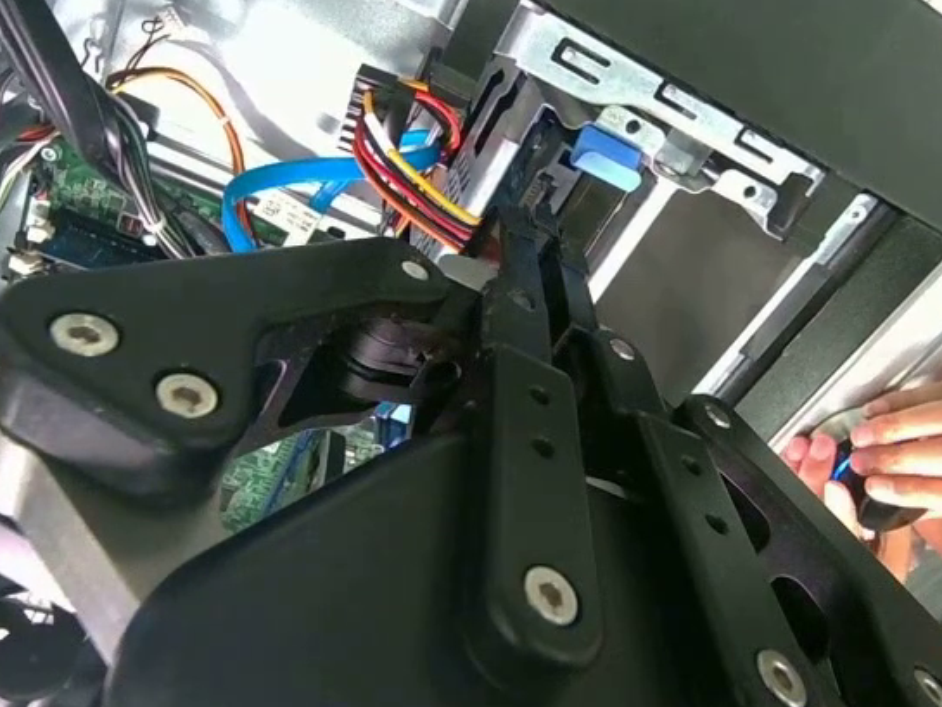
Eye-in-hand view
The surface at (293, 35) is 0 millimetres above the work surface.
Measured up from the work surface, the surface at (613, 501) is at 251 millimetres.
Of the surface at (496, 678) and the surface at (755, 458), the surface at (496, 678) is higher.
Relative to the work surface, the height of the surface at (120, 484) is 262 millimetres.
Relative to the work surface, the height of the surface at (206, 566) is 272 millimetres.
